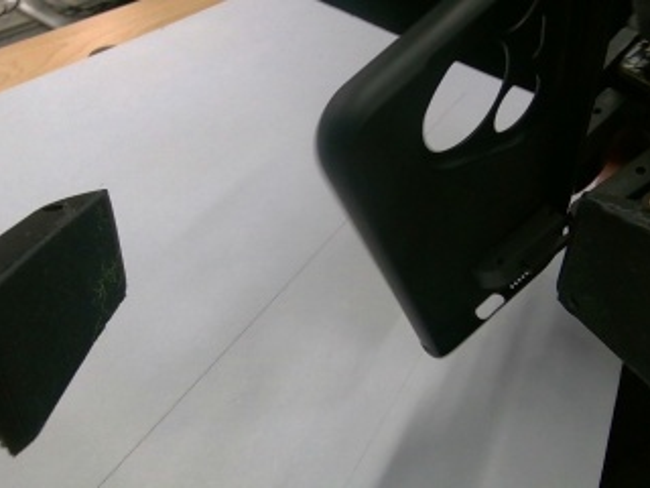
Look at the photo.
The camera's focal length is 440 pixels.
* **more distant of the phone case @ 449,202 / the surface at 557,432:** surface at 557,432
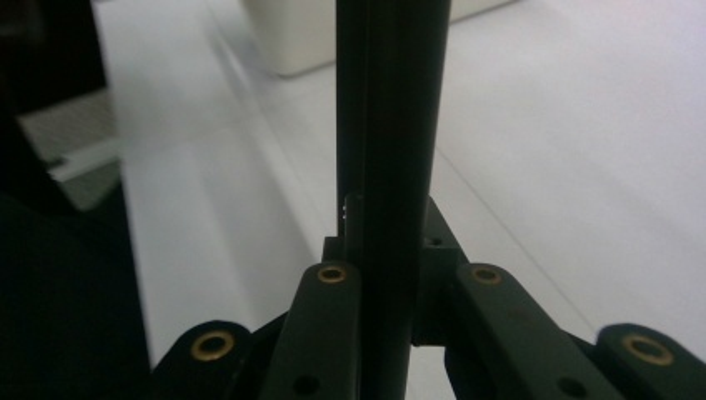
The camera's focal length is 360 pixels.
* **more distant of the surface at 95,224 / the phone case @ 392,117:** surface at 95,224
